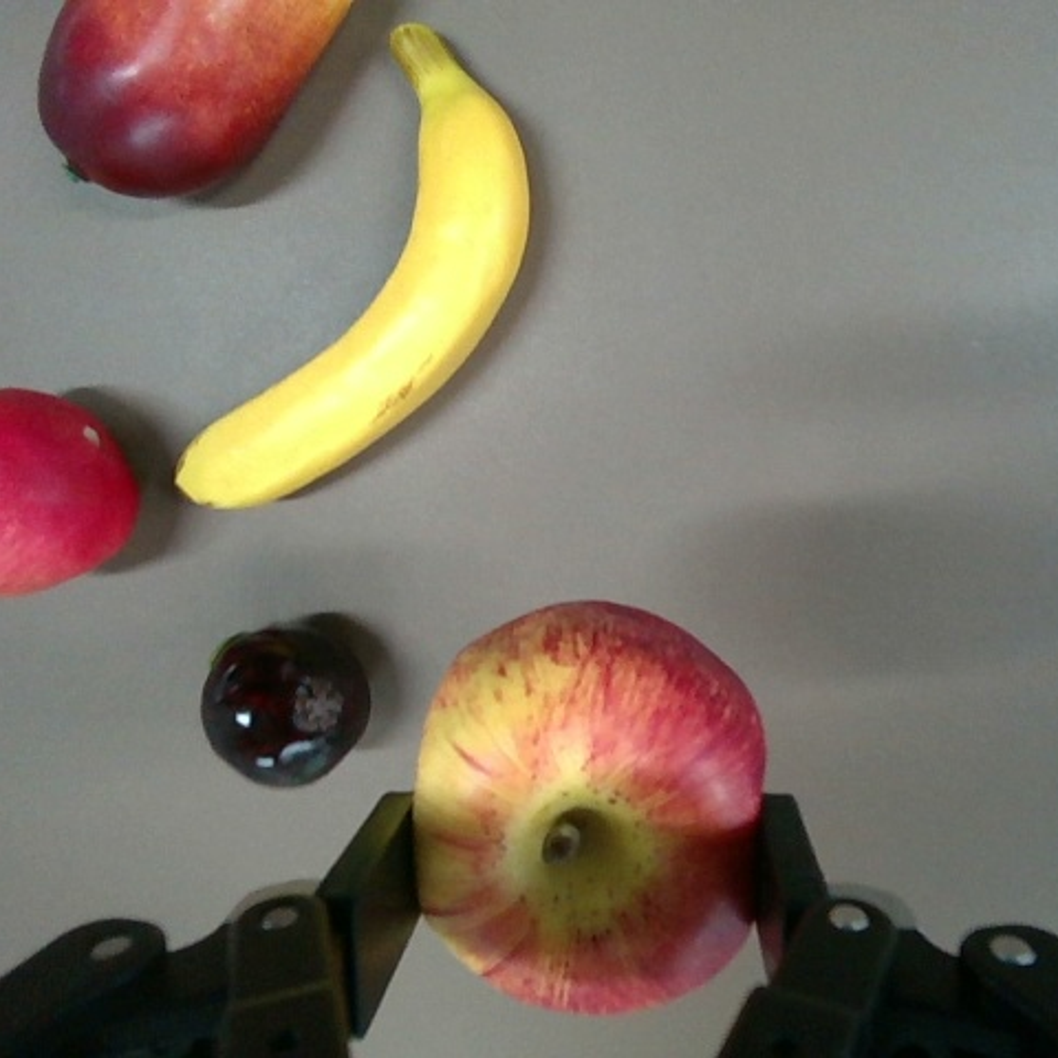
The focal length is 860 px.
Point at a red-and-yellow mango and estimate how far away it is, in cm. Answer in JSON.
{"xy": [181, 89], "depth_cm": 26.6}
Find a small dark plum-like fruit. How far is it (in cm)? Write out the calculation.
Position in the image: (285, 704)
Opposite edges: (285, 627), (285, 785)
Size in pixels = 785 - 627 = 158 px
True size: about 5.9 cm
Depth = focal length * true size / size in pixels = 860 * 5.9 / 158 = 32.1 cm
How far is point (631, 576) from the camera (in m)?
0.342
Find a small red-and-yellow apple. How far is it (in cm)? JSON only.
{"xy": [589, 728], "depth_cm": 14.1}
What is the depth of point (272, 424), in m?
0.300
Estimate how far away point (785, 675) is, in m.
0.347
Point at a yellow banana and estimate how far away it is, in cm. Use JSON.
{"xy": [380, 309], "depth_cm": 28.9}
